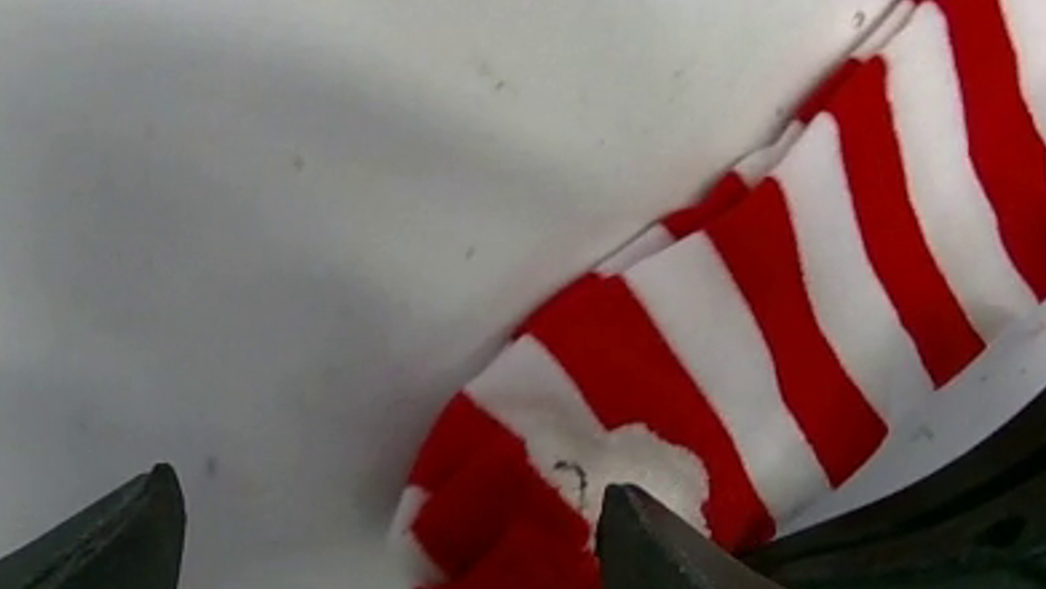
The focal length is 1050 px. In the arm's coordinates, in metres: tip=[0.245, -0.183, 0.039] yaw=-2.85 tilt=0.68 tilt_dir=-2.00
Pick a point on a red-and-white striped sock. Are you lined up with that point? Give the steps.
Red-and-white striped sock: at (728, 368)
Spot straight below the gripper: (307, 419)
Offset right in the image ≈ 0.078 m
Offset up in the image ≈ 0.000 m
Image right, in the arm's axes = (cos(yaw), sin(yaw)) = (cos(-2.85), sin(-2.85)) = (-0.958, -0.287)
Image up, in the arm's axes = (-sin(yaw), cos(yaw)) = (0.287, -0.958)
Move = offset right × image right + offset up × image up = 0.078 × (-0.958, -0.287) + 0.000 × (0.287, -0.958) = (-0.075, -0.022) m
New position = tip + move = (0.245, -0.183) + (-0.075, -0.022) = (0.170, -0.205) m
Distance to move = √((-0.075)² + (-0.022)²) = 0.078 m
Lined up (within 0.02 m)? 0.078 ≥ 0.02, so no
